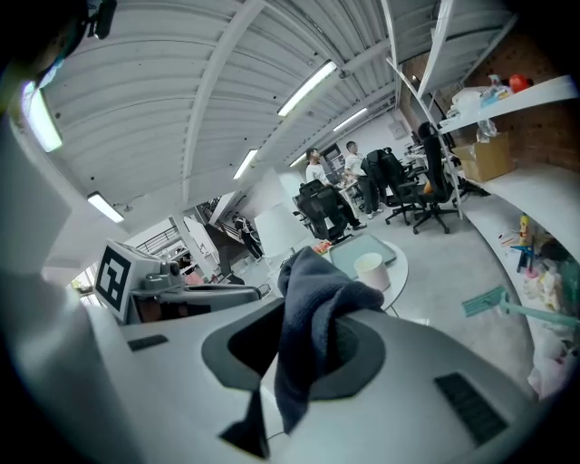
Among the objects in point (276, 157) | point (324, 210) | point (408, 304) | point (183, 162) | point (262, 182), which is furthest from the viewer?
point (262, 182)

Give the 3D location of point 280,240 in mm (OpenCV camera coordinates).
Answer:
(-51, 35, 502)

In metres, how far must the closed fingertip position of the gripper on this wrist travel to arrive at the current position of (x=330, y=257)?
0.600

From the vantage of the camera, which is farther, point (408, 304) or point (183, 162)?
point (183, 162)

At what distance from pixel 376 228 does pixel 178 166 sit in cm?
395.1

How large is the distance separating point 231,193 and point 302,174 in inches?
112.84

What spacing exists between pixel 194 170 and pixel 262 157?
1.908 m

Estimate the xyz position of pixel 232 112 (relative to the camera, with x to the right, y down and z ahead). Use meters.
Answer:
(-1.080, -2.069, 1.830)

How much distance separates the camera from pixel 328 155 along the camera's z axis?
558.6 cm

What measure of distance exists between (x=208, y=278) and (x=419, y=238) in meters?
4.474

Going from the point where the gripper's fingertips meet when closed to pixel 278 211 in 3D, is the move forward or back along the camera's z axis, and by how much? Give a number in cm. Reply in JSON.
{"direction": "forward", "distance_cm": 41.8}

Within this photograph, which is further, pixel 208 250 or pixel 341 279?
pixel 208 250

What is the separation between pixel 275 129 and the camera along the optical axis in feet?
9.597

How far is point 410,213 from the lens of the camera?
1.819m

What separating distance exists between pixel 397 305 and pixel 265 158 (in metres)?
4.728

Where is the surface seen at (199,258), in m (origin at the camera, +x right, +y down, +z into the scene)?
(-2.639, 0.772, 3.351)

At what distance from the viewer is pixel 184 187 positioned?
2.735m

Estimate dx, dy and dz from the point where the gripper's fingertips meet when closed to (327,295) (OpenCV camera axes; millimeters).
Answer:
(27, -13, -28)

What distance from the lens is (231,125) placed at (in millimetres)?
2106

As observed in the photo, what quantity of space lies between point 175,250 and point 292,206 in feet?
13.562

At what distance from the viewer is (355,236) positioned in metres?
0.733

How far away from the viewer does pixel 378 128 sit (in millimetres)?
3959

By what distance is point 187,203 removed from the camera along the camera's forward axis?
346.5cm

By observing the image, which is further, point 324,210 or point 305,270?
point 324,210

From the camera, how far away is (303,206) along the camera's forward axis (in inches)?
69.59

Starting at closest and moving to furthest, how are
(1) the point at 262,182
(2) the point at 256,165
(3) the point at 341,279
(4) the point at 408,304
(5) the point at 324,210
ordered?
(3) the point at 341,279
(4) the point at 408,304
(5) the point at 324,210
(2) the point at 256,165
(1) the point at 262,182

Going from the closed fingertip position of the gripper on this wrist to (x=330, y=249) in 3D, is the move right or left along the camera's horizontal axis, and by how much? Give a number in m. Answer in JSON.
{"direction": "right", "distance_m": 0.212}
